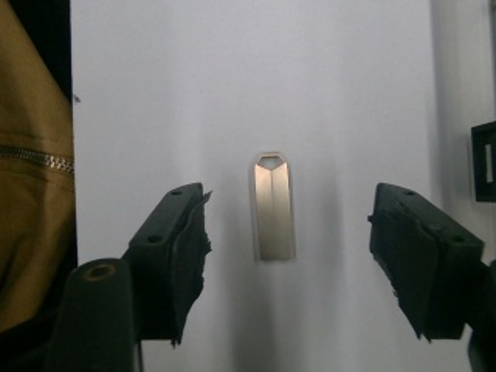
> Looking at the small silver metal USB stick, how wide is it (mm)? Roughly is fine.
15 mm
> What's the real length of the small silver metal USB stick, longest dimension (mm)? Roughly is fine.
Best guess, 38 mm.
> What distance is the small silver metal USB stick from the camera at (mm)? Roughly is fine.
Maybe 122 mm.
